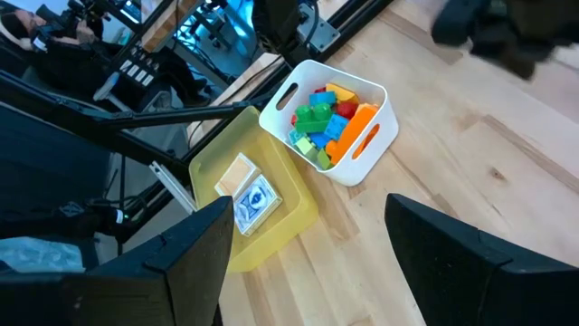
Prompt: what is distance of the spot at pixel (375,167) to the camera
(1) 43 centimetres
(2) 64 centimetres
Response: (1) 43 centimetres

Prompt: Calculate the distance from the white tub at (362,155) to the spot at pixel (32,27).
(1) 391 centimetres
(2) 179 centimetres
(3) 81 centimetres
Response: (2) 179 centimetres

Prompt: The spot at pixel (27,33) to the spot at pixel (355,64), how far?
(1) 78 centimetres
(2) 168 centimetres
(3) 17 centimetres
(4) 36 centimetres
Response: (2) 168 centimetres

